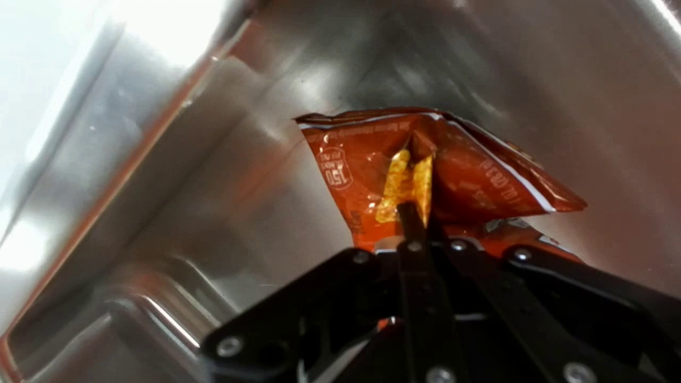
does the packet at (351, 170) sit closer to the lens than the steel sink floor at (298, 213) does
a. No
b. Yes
b

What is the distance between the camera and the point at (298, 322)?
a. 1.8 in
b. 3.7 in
b

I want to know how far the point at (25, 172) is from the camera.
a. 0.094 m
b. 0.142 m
b

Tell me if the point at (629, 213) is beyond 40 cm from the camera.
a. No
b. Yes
a

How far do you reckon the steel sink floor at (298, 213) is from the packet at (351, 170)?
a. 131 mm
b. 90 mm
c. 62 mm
b

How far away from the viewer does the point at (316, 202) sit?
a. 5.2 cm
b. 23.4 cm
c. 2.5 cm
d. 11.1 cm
b

